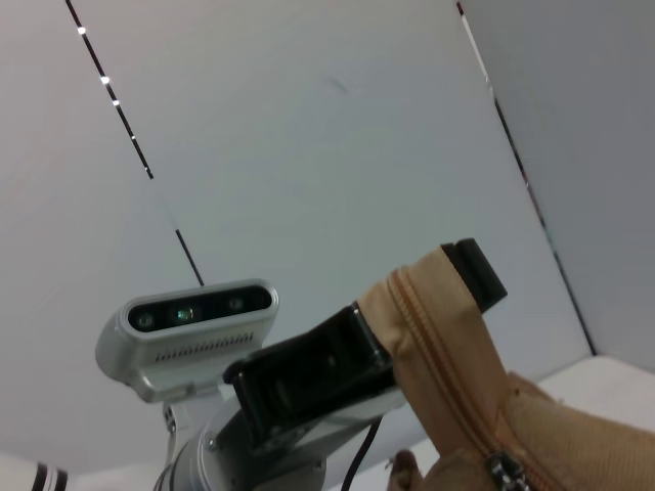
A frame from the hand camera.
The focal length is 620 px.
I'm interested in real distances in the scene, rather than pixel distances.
1. distance from the spot at pixel (48, 177) to the spot at pixel (35, 121)?
64 mm
2. I'd like to know the distance between the spot at pixel (90, 94) and the spot at pixel (314, 79).
255 mm
3. The spot at pixel (35, 121) is how far from the camera?
703 mm
4. For this image, determine the depth of the spot at pixel (48, 177).
714 mm
5. Give the depth of the spot at pixel (173, 283) relative to the camera.
748 mm
6. what depth is the spot at pixel (90, 94) at
706 mm
